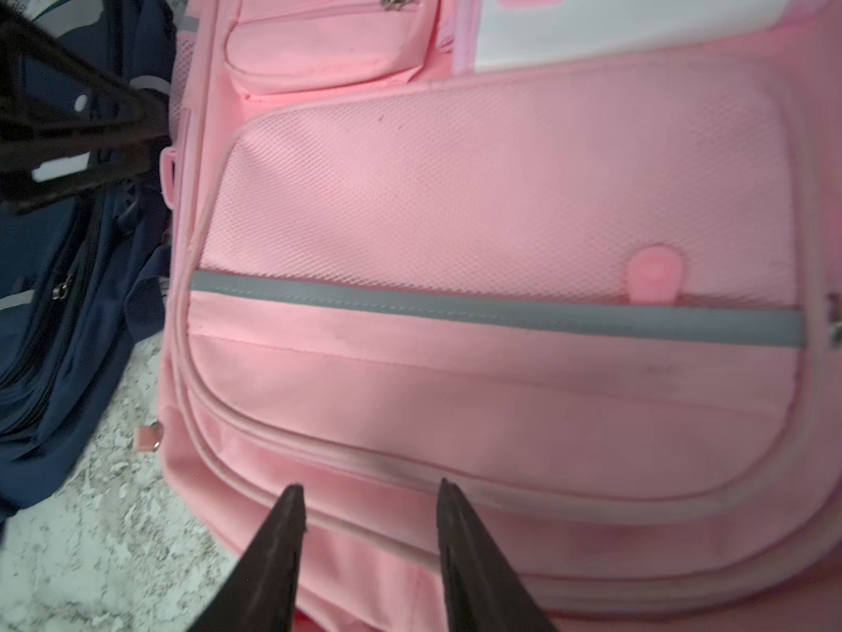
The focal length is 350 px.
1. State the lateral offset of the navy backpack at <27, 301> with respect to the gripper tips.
9.5 inches to the left
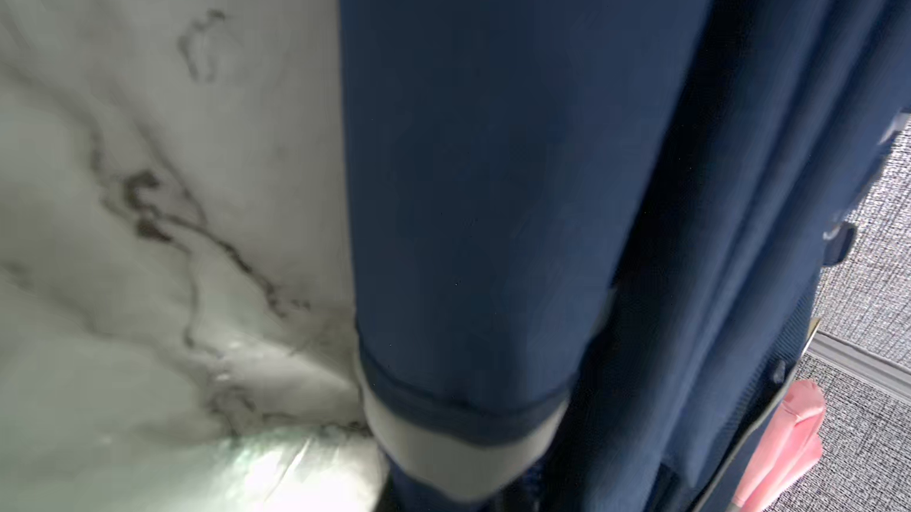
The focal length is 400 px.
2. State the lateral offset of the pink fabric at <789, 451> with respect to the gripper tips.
11.8 inches to the right
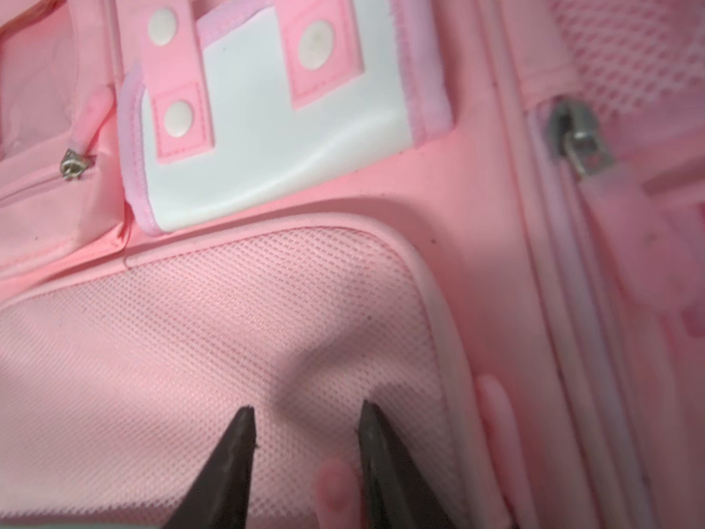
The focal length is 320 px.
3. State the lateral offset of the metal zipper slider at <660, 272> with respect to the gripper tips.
2.9 inches to the right
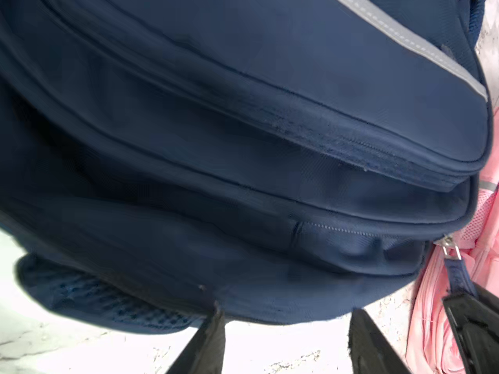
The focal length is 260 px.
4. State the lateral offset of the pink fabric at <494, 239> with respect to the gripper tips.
10.4 inches to the right
